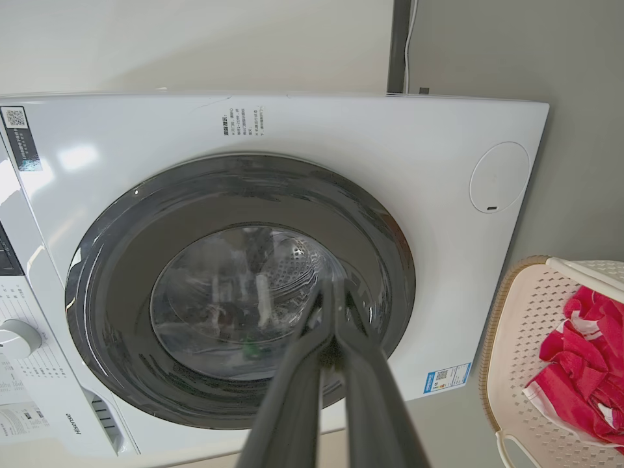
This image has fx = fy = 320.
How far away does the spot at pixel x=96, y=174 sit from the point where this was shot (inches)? 14.2 in
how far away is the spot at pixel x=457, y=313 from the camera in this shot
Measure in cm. 57.8 cm
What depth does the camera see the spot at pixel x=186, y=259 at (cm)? 44.5 cm
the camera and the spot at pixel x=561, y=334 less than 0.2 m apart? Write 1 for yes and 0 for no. 0
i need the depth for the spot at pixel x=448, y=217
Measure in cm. 49.4 cm
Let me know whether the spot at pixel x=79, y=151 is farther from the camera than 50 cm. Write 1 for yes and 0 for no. 0
